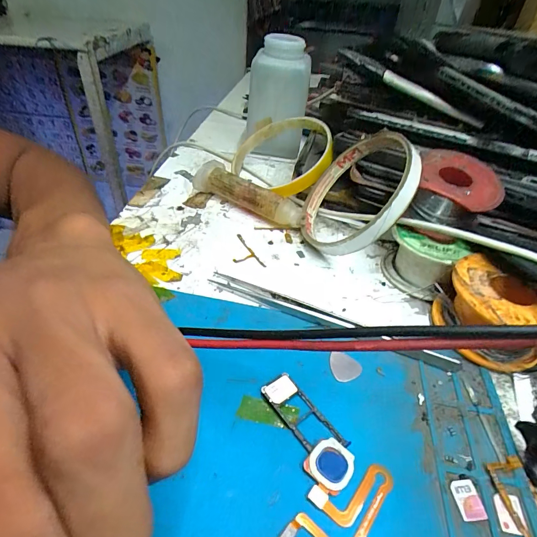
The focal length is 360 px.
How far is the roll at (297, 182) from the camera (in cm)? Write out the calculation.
Endpoints: (233, 157), (332, 156)
Actual span: about 8.0 cm
Span in pixels = sqrt((332 - 233)^2 + (157 - 156)^2) = 99 px
Distance from the camera = focal length * actual span / span in pixels = 360 * 8.0 / 99 = 29.1 cm
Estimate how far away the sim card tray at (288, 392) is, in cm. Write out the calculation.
Endpoints: (280, 374), (345, 447)
Actual span: about 4.0 cm
Span in pixels = sqrt((345 - 280)^2 + (447 - 374)^2) = 98 px
Distance from the camera = focal length * actual span / span in pixels = 360 * 4.0 / 98 = 14.7 cm
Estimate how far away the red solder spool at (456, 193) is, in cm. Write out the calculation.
Endpoints: (420, 177), (504, 197)
Actual span: about 4.9 cm
Span in pixels = sqrt((504 - 420)^2 + (197 - 177)^2) = 86 px
Distance from the camera = focal length * actual span / span in pixels = 360 * 4.9 / 86 = 20.5 cm
